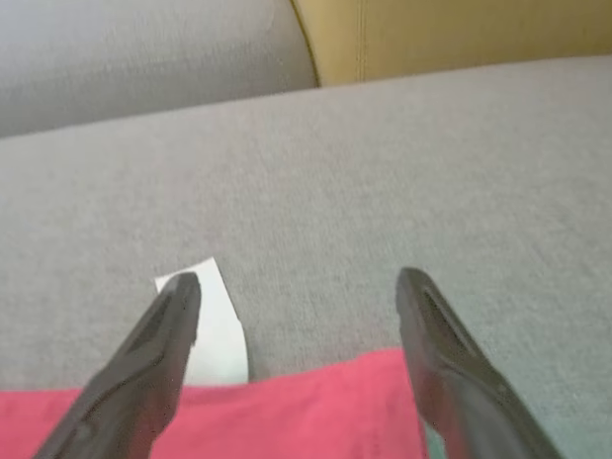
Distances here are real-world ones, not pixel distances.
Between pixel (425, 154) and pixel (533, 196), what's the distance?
roughly 56 mm
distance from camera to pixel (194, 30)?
roughly 463 mm
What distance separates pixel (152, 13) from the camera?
roughly 472 mm
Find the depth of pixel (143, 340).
roughly 89 mm
